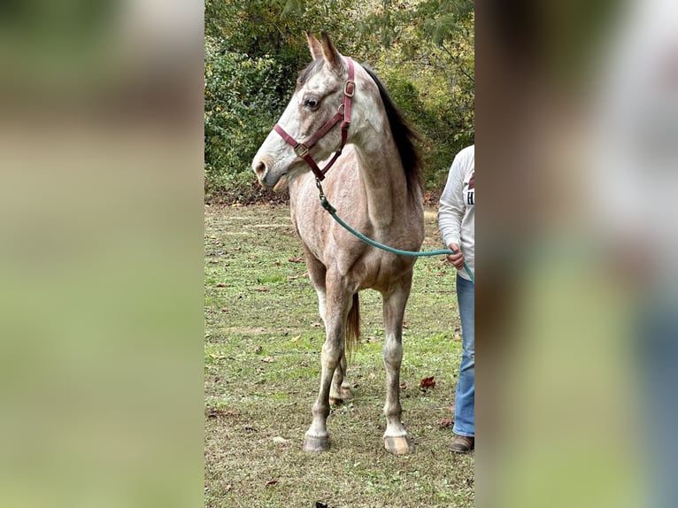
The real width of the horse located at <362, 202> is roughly 2.0 feet.
